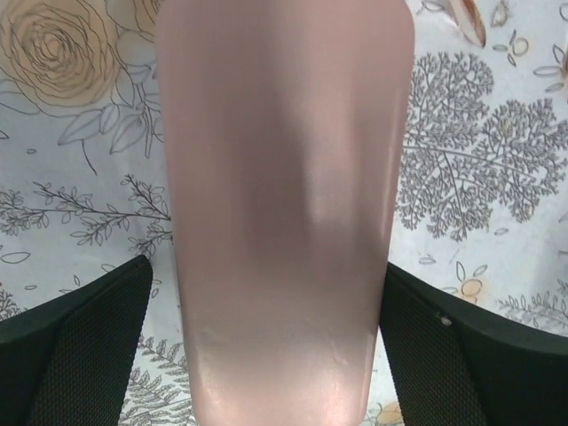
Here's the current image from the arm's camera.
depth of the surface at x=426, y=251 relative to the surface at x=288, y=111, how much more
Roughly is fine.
6 cm behind.
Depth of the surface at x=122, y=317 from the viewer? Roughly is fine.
The surface at x=122, y=317 sits about 12 cm away.
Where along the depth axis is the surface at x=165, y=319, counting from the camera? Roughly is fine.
The depth is 16 cm.
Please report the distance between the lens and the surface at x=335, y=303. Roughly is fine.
It's roughly 13 cm from the lens.
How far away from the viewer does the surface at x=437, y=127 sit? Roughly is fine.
It's 14 cm away.
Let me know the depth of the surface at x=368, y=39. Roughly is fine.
Around 11 cm.
